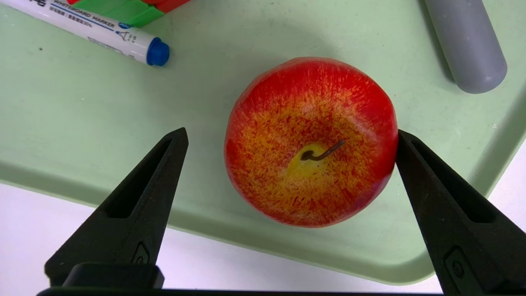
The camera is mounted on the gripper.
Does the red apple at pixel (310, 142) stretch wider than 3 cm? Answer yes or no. yes
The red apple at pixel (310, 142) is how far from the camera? around 10.4 cm
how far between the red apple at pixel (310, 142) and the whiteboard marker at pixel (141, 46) around 10.3 cm
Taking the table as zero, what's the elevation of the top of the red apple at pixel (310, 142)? around 7.1 cm
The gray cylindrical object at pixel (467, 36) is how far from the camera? around 13.7 cm
